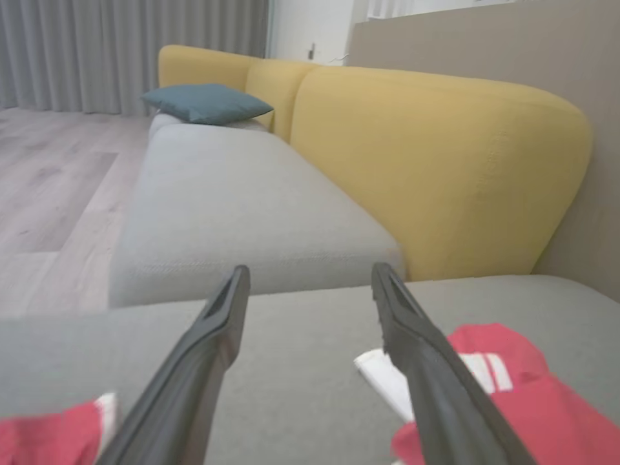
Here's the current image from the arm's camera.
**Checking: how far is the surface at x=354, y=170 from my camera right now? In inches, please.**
Estimated at 37.8 inches.

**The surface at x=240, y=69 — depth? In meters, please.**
Maybe 2.494 meters.

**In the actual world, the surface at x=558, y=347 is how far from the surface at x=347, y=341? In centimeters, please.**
Best guess: 27.6 centimeters.

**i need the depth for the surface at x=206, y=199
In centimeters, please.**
Estimated at 66.8 centimeters.

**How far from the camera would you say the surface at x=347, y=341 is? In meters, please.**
Looks like 0.338 meters.

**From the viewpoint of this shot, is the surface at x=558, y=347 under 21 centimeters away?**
nope

